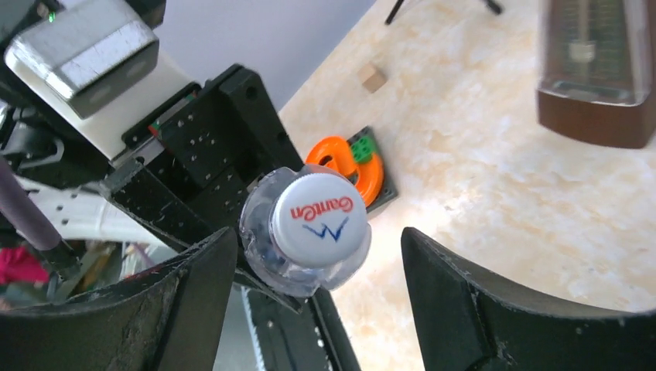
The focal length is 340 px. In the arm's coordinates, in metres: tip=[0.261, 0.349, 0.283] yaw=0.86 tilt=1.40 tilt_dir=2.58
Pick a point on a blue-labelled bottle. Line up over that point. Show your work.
Blue-labelled bottle: at (304, 224)
Spot straight below the gripper: (319, 233)
Error right in the picture ≈ 0.021 m (measured parallel to the ground, though from here the point appears left of the landing spot)
Error up in the picture ≈ -0.011 m (measured parallel to the ground, though from here the point appears above the landing spot)
Picture right, in the arm's axes = (cos(yaw), sin(yaw)) = (cos(0.86), sin(0.86)) = (0.652, 0.758)
Picture up, in the arm's axes = (-sin(yaw), cos(yaw)) = (-0.758, 0.652)
Move = error right · picture right + error up · picture up = 0.021 · (0.652, 0.758) + (-0.011) · (-0.758, 0.652) = (0.022, 0.009) m
Target = tip + move = (0.261, 0.349) + (0.022, 0.009) = (0.283, 0.358) m
Length of the move = √(0.022² + 0.009²) = 0.024 m
Already lined up (within 0.02 m)? 0.024 ≥ 0.02, so no
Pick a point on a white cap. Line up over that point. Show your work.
White cap: at (319, 210)
Spot straight below the gripper: (319, 233)
Error right in the picture ≈ 0.025 m
Error up in the picture ≈ -0.006 m (measured parallel to the ground, though from here the point appears above the landing spot)
Picture right, in the arm's axes = (cos(yaw), sin(yaw)) = (cos(0.86), sin(0.86)) = (0.652, 0.758)
Picture up, in the arm's axes = (-sin(yaw), cos(yaw)) = (-0.758, 0.652)
Move = error right · picture right + error up · picture up = 0.025 · (0.652, 0.758) + (-0.006) · (-0.758, 0.652) = (0.021, 0.015) m
Target = tip + move = (0.261, 0.349) + (0.021, 0.015) = (0.282, 0.364) m
Length of the move = √(0.021² + 0.015²) = 0.026 m
Already lined up (within 0.02 m)? 0.026 ≥ 0.02, so no
